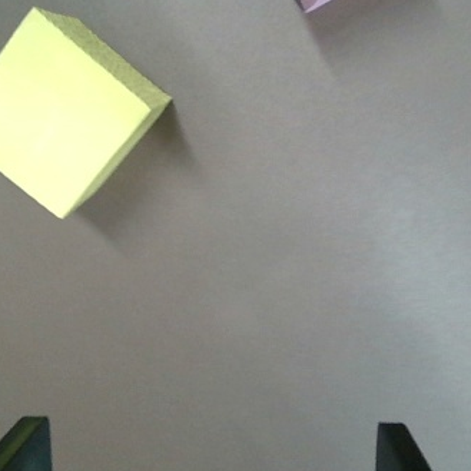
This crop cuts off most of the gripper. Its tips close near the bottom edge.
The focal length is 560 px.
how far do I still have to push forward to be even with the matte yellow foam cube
7.2 cm
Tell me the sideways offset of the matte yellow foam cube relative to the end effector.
6.8 cm to the left
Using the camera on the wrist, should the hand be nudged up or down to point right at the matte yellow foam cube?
up
